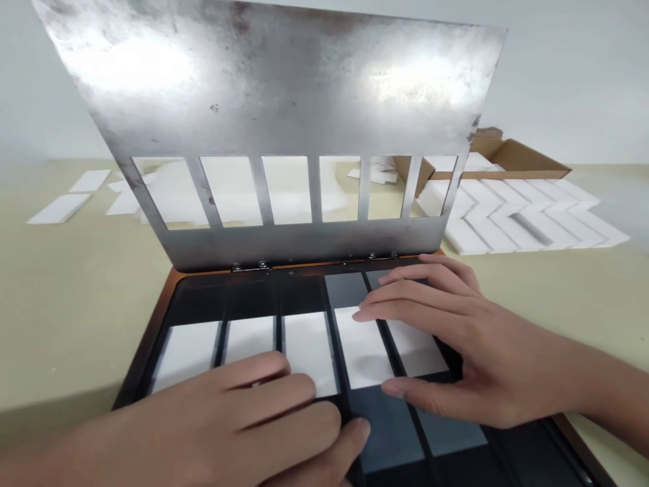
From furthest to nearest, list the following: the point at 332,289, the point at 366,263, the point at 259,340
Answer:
the point at 366,263 > the point at 332,289 > the point at 259,340

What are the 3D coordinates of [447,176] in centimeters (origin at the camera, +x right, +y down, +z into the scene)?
(19.5, -14.1, 32.9)

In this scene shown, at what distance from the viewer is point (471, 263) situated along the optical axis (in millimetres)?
263

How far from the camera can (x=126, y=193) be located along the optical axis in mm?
338

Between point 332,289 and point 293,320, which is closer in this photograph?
point 293,320

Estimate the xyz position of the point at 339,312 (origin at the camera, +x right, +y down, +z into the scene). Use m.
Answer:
(0.014, 0.086, 0.201)

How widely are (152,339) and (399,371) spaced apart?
20.2 cm

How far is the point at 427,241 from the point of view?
240mm

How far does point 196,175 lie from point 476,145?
0.544m

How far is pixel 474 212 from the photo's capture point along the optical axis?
316mm

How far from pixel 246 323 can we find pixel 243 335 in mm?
11

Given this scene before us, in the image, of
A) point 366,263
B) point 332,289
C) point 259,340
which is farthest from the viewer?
point 366,263

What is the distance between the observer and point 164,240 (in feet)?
0.658

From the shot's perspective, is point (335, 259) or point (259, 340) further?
point (335, 259)

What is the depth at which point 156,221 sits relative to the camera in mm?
190

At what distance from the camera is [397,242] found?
0.769 ft

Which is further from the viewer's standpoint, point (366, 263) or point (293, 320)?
point (366, 263)

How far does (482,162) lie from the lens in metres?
0.421

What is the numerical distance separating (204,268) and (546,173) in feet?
1.758

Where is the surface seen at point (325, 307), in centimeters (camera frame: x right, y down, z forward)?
(0.1, 8.1, 20.5)

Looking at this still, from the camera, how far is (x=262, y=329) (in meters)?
0.189

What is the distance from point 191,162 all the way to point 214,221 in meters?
0.063

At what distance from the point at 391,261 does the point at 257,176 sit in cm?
18.1
